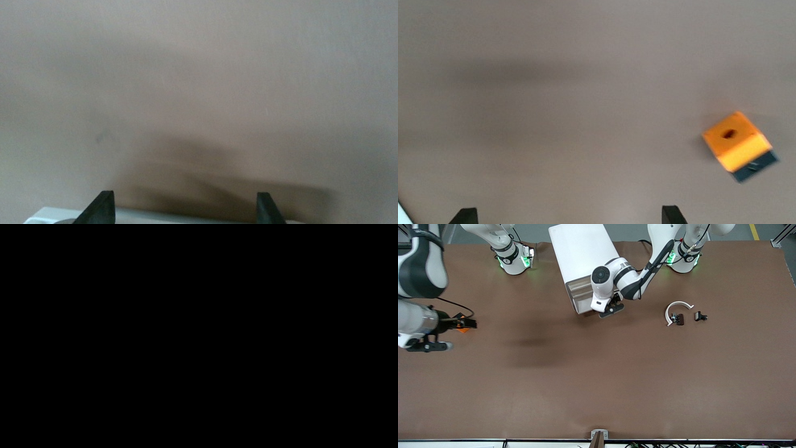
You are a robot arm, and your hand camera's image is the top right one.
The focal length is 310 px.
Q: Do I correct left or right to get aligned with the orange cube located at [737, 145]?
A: That's right.
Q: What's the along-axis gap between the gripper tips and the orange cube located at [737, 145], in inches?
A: 11.6in in the pointing direction.
